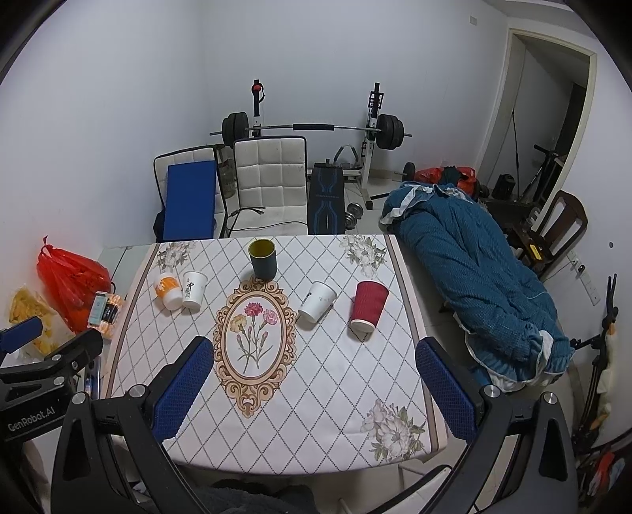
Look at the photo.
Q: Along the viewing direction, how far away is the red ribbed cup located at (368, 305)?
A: The camera depth at the red ribbed cup located at (368, 305) is 55.9 cm.
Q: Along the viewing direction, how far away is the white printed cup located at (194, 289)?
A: The camera depth at the white printed cup located at (194, 289) is 58.1 cm.
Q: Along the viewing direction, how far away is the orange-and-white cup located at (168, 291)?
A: The camera depth at the orange-and-white cup located at (168, 291) is 56.3 cm.
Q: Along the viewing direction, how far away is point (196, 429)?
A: The camera depth at point (196, 429) is 40.2 cm.
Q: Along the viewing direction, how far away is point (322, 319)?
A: The camera depth at point (322, 319) is 60.2 cm.
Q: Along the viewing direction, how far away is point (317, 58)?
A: The camera depth at point (317, 58) is 147.3 cm.
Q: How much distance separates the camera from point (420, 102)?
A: In camera coordinates, point (420, 102) has a depth of 176.7 cm.
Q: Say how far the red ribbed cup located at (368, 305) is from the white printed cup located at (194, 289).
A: The estimated distance from the white printed cup located at (194, 289) to the red ribbed cup located at (368, 305) is 44.2 cm.
